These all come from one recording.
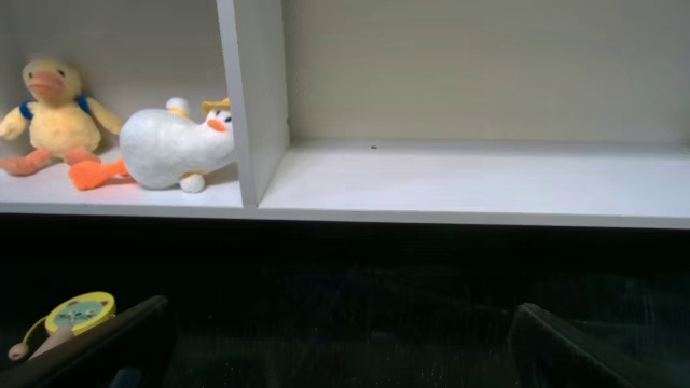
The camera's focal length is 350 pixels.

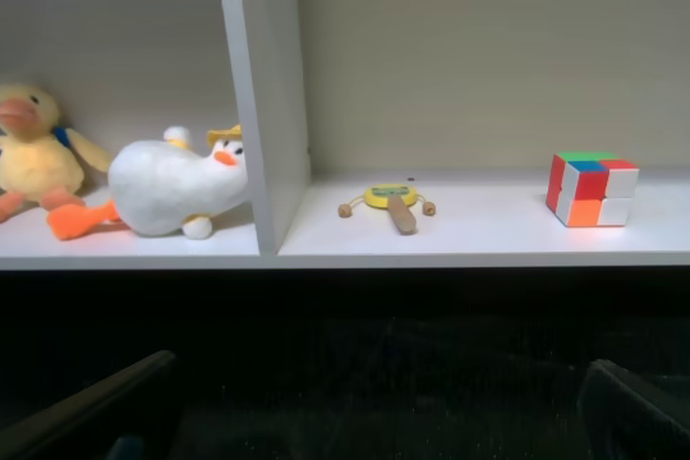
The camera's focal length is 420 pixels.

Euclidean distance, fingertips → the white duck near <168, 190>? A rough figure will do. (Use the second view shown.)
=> I'd put it at 288 mm.
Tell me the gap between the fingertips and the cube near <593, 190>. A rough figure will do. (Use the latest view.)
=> About 294 mm straight-line.
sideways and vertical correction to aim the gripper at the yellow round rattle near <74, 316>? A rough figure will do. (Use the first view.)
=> 234 mm to the left and 159 mm down, roughly.
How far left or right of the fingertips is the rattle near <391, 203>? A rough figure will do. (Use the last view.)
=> Around 3 mm to the right.
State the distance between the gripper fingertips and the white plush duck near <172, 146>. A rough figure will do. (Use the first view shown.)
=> I'd put it at 288 mm.
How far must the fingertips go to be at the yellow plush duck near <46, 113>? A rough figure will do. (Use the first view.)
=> Something like 449 mm.
